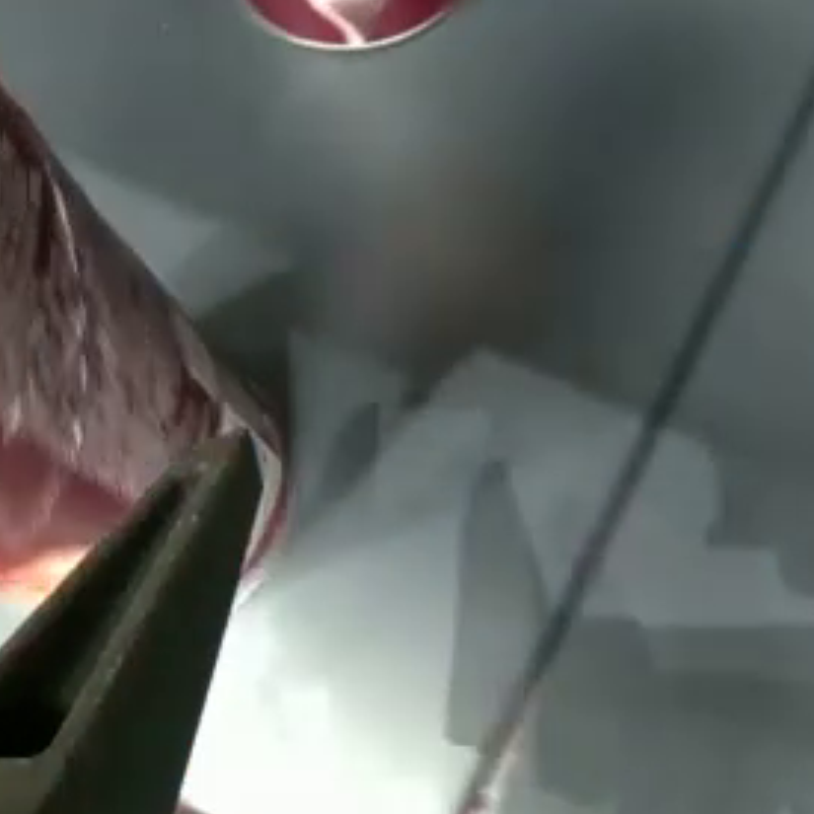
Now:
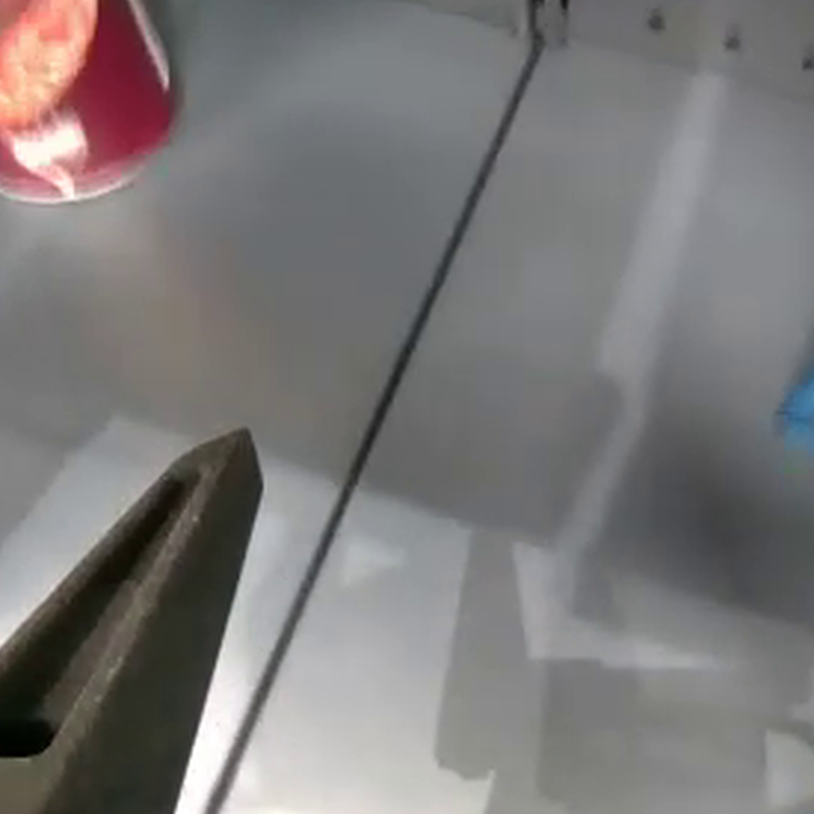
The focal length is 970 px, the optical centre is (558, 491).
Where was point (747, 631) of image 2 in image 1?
out of view
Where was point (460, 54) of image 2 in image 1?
out of view
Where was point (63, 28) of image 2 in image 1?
out of view
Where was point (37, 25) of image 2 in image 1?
out of view
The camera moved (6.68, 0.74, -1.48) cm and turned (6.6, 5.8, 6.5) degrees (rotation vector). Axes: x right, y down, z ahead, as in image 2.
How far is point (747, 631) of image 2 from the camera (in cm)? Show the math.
Match in image 1: out of view, so can't triangulate
Estimated depth ≈ 24.7 cm
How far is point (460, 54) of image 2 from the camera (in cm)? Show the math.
Match in image 1: out of view, so can't triangulate
Estimated depth ≈ 32.1 cm
